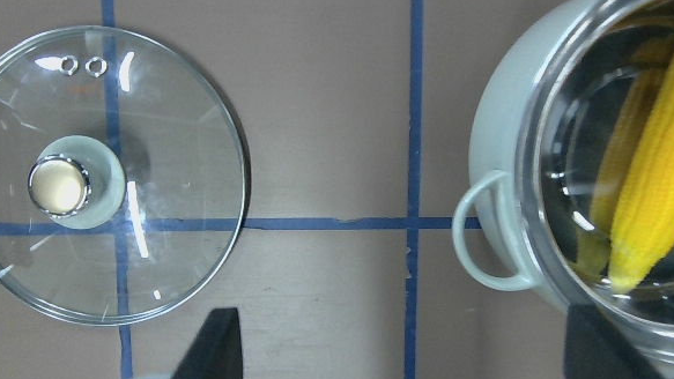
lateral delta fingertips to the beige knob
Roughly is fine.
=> That's 23 cm left.
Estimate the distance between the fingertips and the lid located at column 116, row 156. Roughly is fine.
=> Looks like 35 cm.
